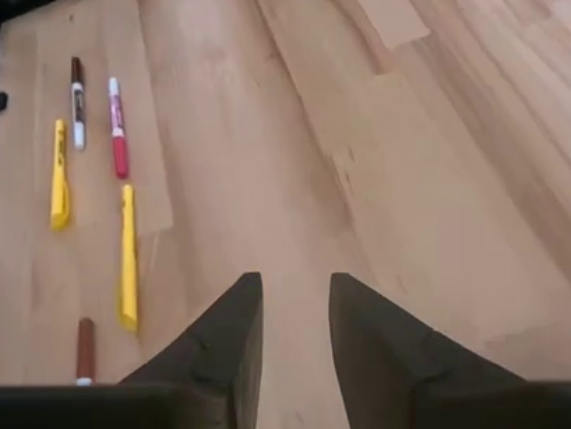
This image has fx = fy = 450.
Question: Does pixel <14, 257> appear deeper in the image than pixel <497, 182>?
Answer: Yes.

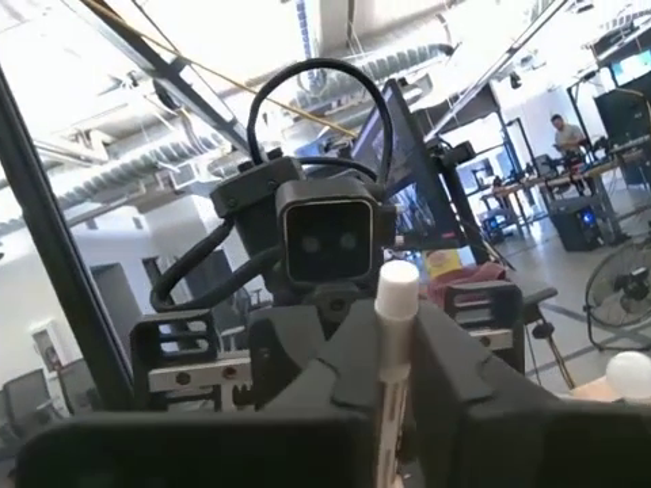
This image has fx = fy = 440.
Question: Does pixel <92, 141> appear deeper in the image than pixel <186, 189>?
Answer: No.

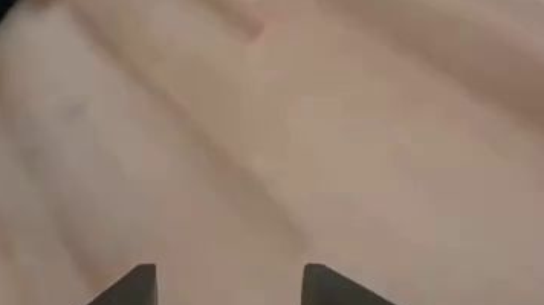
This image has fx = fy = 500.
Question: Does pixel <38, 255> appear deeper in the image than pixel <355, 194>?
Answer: Yes.

